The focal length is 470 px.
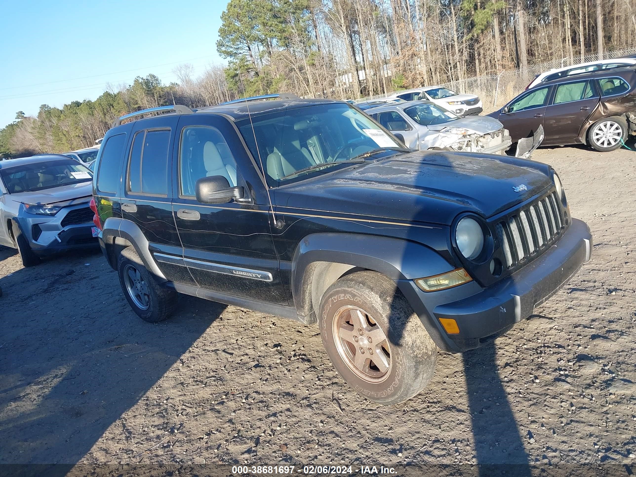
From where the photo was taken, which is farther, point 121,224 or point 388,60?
point 388,60

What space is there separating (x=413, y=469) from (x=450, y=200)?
155 cm

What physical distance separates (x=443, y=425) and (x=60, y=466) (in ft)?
8.27

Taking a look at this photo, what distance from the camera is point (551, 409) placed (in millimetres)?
2844

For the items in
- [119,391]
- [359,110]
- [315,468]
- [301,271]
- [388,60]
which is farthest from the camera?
[388,60]

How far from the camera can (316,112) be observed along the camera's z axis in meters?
4.25

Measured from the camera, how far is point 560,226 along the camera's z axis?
11.4ft

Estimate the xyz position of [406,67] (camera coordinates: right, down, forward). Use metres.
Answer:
(6.82, -13.23, 36.38)

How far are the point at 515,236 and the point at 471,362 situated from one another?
1.06 metres

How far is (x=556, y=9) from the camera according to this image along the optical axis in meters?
31.9

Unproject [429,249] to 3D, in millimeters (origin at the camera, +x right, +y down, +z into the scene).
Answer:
(639, 62, 2693)

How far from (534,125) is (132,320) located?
931 centimetres

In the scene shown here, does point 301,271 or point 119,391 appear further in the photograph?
point 119,391

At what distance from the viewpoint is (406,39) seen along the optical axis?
1422 inches

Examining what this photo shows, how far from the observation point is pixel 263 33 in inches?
1689

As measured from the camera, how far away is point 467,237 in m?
2.75

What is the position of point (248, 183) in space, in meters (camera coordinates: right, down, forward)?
(-0.52, -0.41, 3.54)

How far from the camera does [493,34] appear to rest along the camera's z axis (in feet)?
112

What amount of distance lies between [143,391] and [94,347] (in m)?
1.32

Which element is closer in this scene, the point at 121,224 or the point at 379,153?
the point at 379,153

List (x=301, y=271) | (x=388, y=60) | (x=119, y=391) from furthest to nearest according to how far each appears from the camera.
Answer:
1. (x=388, y=60)
2. (x=119, y=391)
3. (x=301, y=271)

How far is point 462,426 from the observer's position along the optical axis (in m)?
2.84

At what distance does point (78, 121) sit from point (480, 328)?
67675 millimetres
